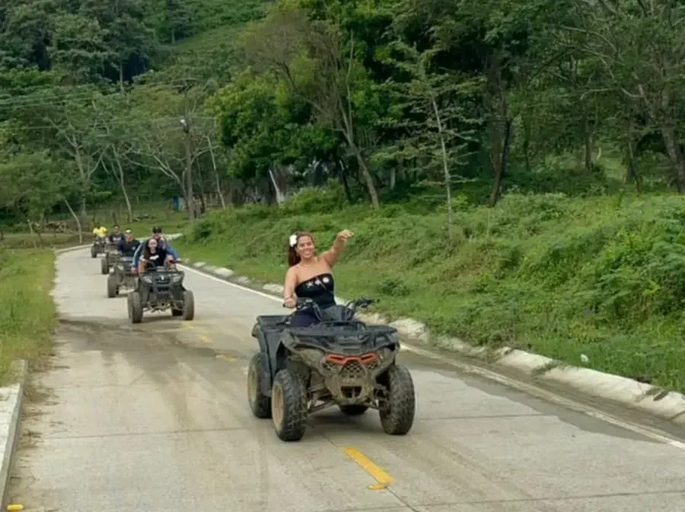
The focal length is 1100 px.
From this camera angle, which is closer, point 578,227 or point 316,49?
point 578,227

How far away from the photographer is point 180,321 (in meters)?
21.6

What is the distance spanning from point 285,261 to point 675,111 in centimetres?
1407

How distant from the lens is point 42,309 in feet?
78.0

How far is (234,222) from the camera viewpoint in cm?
5503

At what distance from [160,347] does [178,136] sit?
2431 inches

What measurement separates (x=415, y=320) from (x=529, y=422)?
848cm

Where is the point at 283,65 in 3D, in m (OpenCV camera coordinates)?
(-2.44, -7.86, 45.25)

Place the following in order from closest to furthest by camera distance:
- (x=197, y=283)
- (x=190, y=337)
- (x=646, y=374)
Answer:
(x=646, y=374) → (x=190, y=337) → (x=197, y=283)

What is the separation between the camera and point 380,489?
7.98 meters

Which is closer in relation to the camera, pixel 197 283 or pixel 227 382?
pixel 227 382

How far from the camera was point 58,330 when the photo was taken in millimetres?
20422

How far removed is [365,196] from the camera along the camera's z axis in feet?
169

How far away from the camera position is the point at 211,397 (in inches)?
484

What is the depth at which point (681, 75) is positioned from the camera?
110 feet

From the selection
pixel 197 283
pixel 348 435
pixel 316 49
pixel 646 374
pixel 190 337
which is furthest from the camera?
pixel 316 49

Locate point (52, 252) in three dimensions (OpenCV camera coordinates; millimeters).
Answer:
(-16629, -218, 62750)

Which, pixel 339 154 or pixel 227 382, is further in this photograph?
pixel 339 154

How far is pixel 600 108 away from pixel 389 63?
8263 mm

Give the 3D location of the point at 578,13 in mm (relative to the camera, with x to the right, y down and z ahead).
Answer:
(7807, -8046, 36312)

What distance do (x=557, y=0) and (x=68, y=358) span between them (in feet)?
78.5

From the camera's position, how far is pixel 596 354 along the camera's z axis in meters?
13.3

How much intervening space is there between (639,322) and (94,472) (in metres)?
8.62
